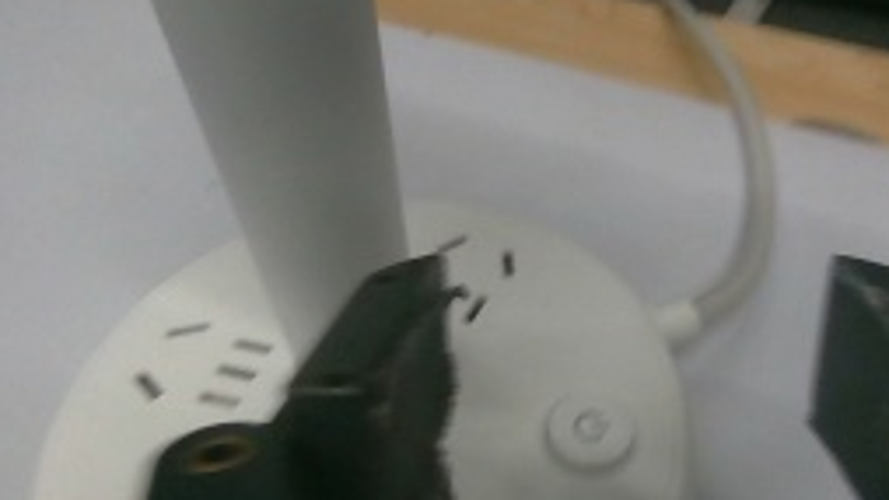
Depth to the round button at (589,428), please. About 0.135 m
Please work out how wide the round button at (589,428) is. About 0.015 m
